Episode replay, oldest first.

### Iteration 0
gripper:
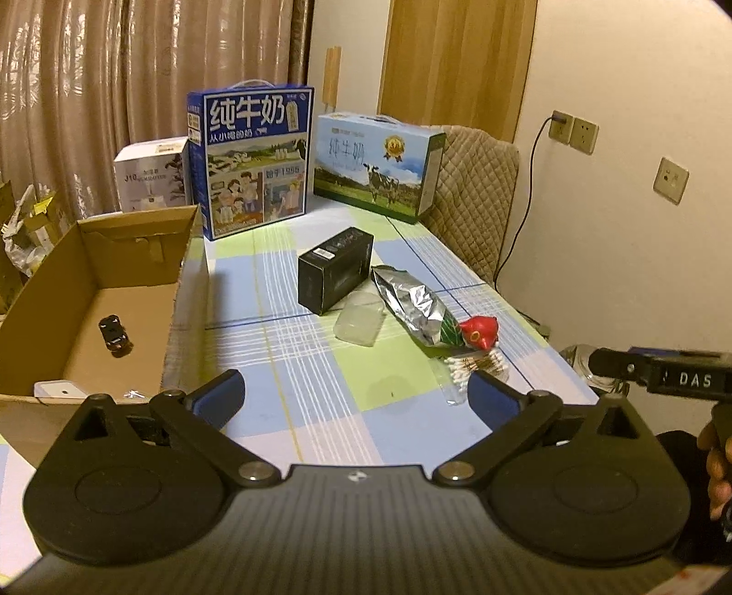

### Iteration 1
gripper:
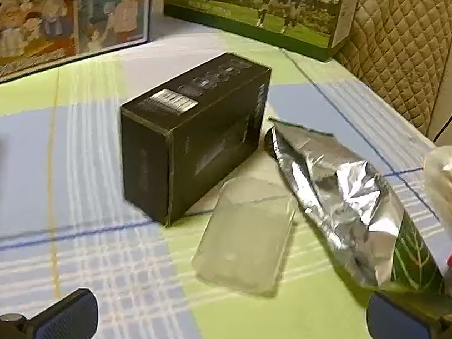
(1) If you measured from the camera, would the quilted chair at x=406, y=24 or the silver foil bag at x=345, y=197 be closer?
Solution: The silver foil bag
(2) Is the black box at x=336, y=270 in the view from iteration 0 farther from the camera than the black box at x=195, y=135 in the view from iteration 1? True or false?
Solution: True
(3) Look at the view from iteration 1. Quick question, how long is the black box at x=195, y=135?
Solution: 5.5 inches
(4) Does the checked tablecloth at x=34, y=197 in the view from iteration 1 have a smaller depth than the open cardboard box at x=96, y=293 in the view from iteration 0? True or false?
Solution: True
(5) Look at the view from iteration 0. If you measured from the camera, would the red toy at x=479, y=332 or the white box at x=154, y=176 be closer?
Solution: The red toy
